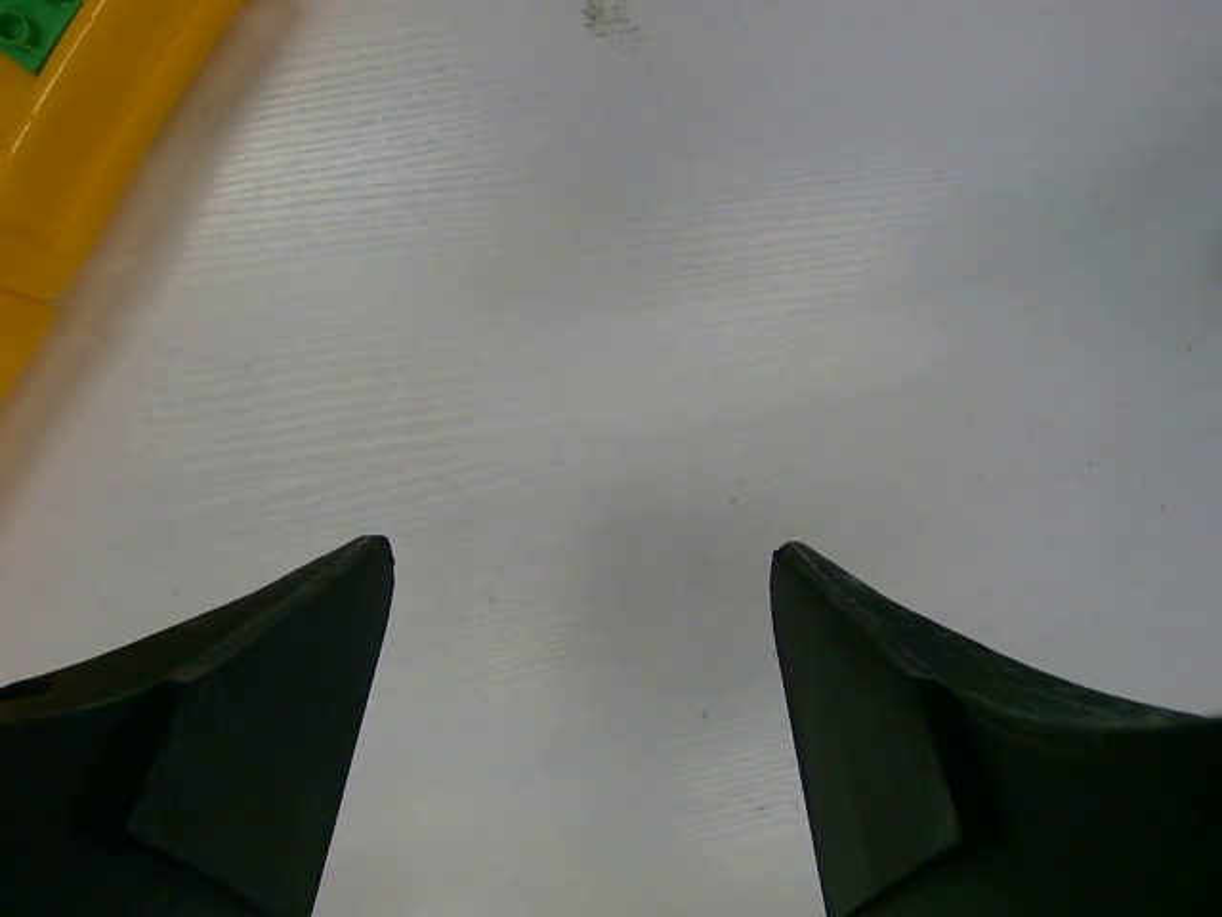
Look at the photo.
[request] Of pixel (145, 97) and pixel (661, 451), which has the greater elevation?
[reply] Pixel (145, 97).
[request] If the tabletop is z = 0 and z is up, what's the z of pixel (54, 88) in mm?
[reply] Around 47mm.
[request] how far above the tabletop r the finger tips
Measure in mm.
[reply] Around 130mm.
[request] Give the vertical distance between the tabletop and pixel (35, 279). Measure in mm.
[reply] Around 34mm.
